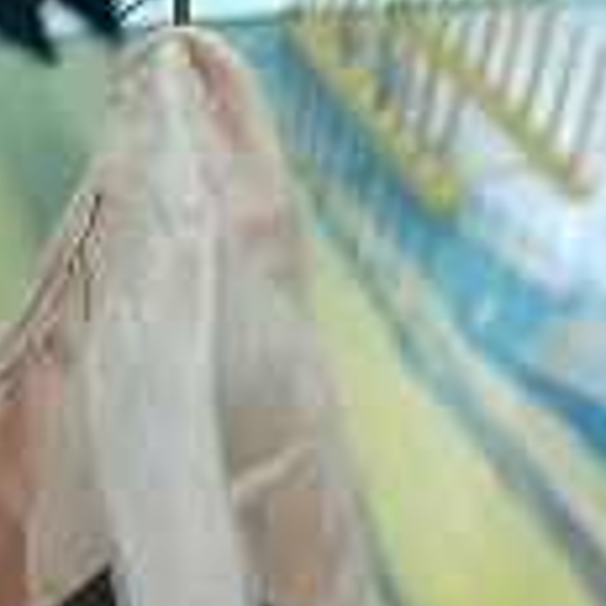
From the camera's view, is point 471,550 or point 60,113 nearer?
point 471,550

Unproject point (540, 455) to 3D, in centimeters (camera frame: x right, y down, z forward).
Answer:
(13.1, 8.5, 68.6)

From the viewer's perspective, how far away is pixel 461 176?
0.95 meters

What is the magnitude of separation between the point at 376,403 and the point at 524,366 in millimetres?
104

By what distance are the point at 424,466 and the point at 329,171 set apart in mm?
352

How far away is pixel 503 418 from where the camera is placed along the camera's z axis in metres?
0.71

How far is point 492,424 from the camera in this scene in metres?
0.71

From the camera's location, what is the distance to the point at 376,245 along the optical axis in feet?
2.85

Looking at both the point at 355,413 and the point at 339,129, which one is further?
the point at 339,129

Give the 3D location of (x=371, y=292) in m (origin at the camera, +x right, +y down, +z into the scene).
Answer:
(0.044, -0.006, 0.813)

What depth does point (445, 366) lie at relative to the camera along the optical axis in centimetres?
75.0

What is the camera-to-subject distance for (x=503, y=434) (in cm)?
69.9

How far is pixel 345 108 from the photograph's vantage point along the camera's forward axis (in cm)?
105.5

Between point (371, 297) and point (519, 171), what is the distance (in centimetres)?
22.9

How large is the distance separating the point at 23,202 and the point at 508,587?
0.45 m

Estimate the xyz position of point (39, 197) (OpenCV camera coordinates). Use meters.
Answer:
(-0.190, -0.077, 0.875)

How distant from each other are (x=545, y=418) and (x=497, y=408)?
27mm

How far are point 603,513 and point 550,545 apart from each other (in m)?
0.04

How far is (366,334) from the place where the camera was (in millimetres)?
772

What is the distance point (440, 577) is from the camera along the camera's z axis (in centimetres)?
59.5
